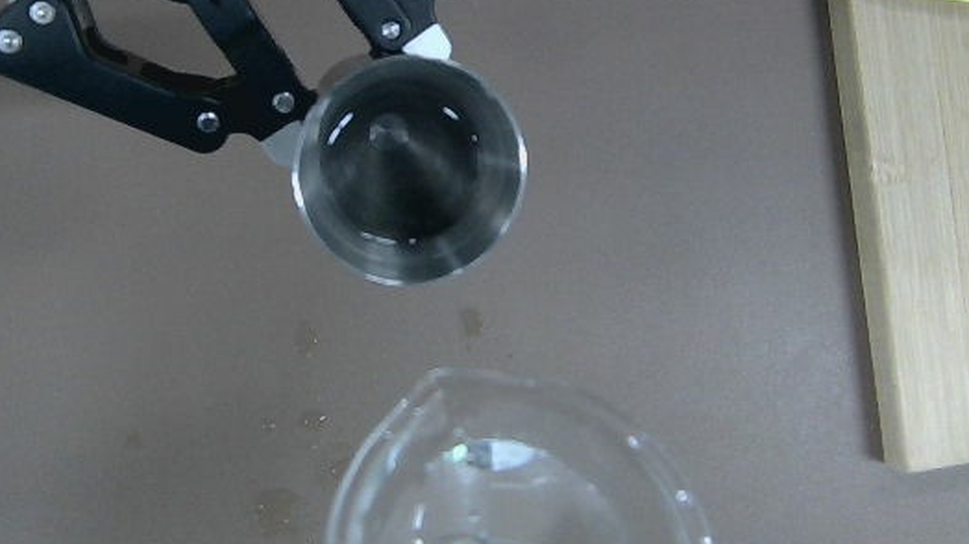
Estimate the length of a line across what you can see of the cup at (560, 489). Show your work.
Physical size ≈ 16.5 cm
Endpoints: (339, 489), (688, 489)
Apparent size = 688 - 339 = 349 px
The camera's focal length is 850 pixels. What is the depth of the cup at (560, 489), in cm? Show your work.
Depth = focal length · physical size / apparent size = 850 · 16.5 / 349 = 40.2 cm
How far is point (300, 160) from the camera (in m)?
0.17
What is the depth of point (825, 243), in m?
0.42
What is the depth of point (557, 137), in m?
0.40
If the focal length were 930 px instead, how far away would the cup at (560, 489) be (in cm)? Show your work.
Depth = focal length · physical size / apparent size = 930 · 16.5 / 349 = 44.0 cm
